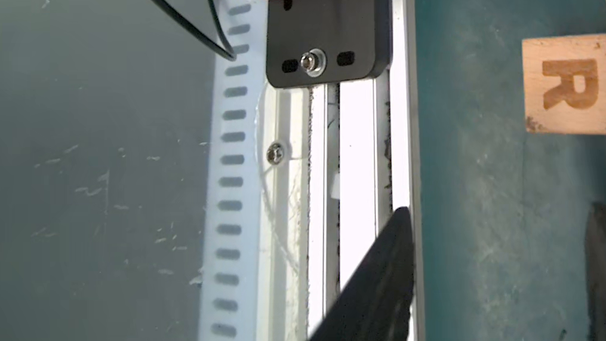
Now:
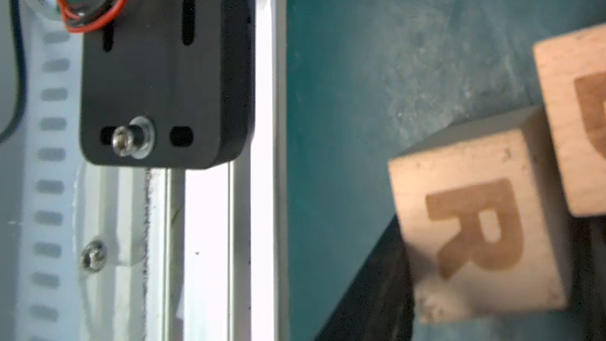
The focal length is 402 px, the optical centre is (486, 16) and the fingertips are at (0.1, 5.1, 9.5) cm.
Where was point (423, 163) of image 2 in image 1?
[544, 43]
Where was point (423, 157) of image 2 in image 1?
[545, 39]
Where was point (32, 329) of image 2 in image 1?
[220, 219]
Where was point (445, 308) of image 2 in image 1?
[543, 124]
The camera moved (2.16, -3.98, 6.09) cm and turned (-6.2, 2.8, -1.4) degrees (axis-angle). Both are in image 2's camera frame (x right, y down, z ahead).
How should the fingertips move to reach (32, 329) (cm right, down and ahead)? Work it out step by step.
Match in image 1: (220, 219)
Lens distortion: small
With the camera's turn undone = (220, 219) rotated by (6.2, -2.8, 1.4) degrees = (200, 166)
Parallax in x = 200 - 32 = 168 px
Pixels from centre = 200 - 486 = -286 px
Depth = (focal length * move right - pixels from centre * move ahead) / parallax = (402 * 2.16 - (-286) * 6.09) / 168 = (868.32 - (-1741.74)) / 168 = 2610.06 / 168 = 15.5 cm
Right of the camera ~ -17.5 cm
Down from the camera ~ 11.3 cm
Offset = (right, down, depth) - fingertips = (-17.5, 11.3, 15.5) - (0.1, 5.1, 9.5) = (-17.6, 6.2, 6.0) cm
Would closing now pinch that exact spot? no
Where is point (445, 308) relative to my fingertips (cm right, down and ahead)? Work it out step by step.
Match in image 1: (543, 124)
Lens distortion: small
With the camera's turn undone = (543, 124) rotated by (6.2, -2.8, 1.4) degrees = (520, 79)
Parallax in y = 79 - 308 = -229 px
Pixels from centre = 79 - 16 = 63 px
Depth = (focal length * move down - pixels from centre * move ahead) / parallax = (402 * (-3.98) - 63 * 6.09) / (-229) = (-1599.96 - 383.67) / (-229) = -1983.63 / (-229) = 8.7 cm
Right of the camera ~ -0.9 cm
Down from the camera ~ 5.9 cm
Offset = (right, down, depth) - fingertips = (-0.9, 5.9, 8.7) - (0.1, 5.1, 9.5) = (-1.0, 0.8, -0.8) cm
Would closing now pinch that exact spot? yes
